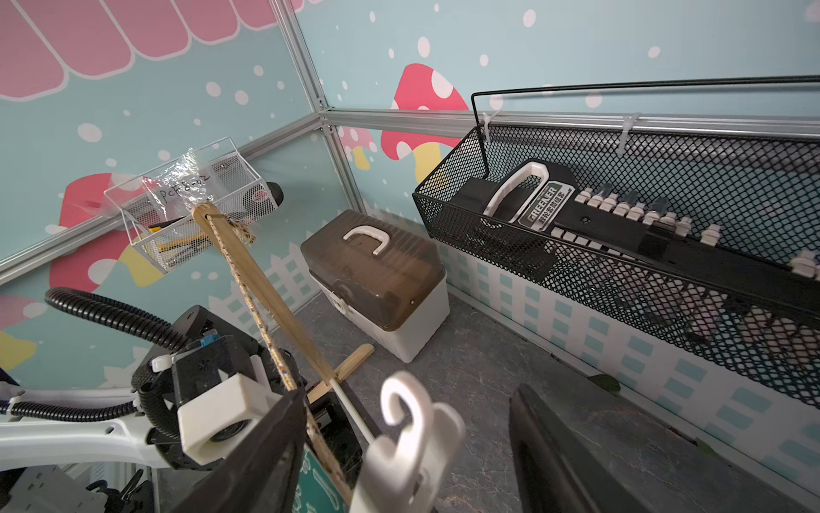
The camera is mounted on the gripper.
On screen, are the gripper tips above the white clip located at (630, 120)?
no
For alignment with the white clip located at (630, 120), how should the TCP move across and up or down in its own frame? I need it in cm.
22.7 cm to the right / 6.6 cm up
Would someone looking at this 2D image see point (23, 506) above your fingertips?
no
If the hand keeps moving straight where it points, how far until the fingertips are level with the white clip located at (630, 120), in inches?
10.2 in
